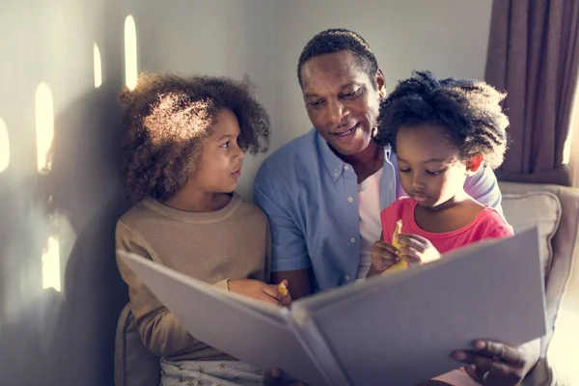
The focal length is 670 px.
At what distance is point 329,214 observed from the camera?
1.73 metres

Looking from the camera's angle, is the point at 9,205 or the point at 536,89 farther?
the point at 536,89

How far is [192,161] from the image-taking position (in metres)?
1.50

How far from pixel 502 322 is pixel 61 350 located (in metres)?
0.89

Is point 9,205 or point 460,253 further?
point 9,205

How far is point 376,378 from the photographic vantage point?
3.85ft

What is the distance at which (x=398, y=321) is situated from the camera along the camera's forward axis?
98 centimetres

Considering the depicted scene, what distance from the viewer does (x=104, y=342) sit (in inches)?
61.8

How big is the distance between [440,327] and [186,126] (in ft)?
2.45

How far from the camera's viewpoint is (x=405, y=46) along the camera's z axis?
2.24m

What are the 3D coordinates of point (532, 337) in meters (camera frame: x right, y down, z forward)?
(0.38, 0.23, 1.05)

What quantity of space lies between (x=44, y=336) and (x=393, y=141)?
2.75 feet

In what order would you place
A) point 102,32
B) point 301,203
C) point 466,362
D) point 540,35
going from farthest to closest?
point 540,35 → point 301,203 → point 102,32 → point 466,362

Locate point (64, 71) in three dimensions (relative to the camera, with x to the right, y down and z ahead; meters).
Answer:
(-0.45, -0.24, 1.34)

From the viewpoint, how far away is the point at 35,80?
1245 millimetres

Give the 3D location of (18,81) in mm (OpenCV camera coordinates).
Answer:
(-482, -199, 1193)

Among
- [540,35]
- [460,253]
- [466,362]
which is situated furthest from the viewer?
[540,35]

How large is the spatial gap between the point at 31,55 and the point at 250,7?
103cm

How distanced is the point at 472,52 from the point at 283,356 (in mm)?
1443

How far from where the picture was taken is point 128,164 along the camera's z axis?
1512 millimetres

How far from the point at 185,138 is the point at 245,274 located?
1.15ft

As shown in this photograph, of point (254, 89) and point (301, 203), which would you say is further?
point (254, 89)

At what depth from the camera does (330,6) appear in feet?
7.47
